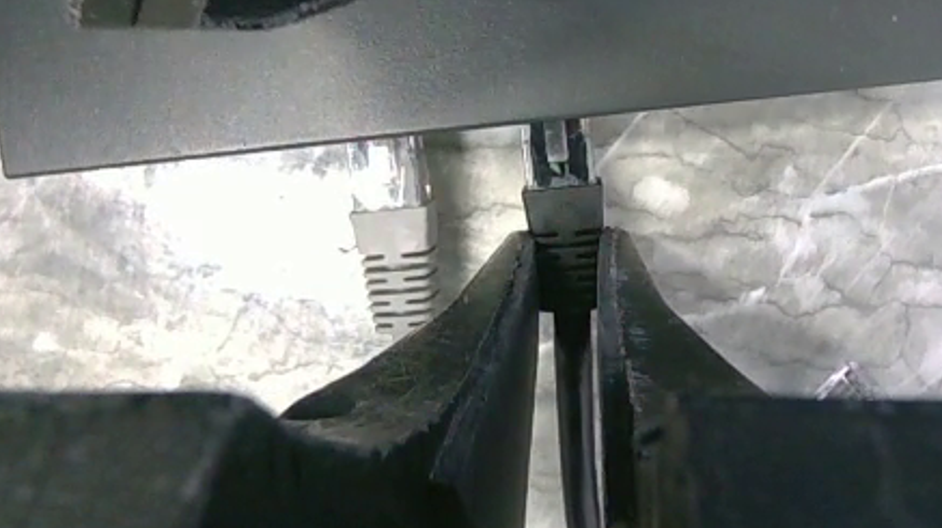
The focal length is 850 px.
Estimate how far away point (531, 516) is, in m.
0.16
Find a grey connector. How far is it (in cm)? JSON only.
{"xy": [393, 192], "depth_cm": 14.9}
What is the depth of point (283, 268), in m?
0.16
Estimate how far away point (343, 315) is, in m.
0.16
